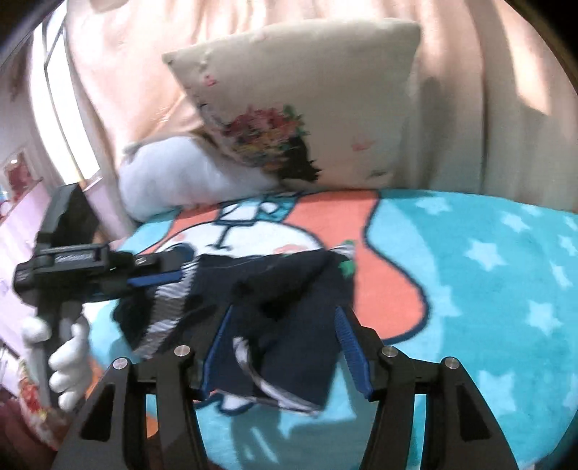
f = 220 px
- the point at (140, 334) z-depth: 21cm
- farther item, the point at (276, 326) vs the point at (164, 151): The point at (164, 151)
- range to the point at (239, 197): 42cm
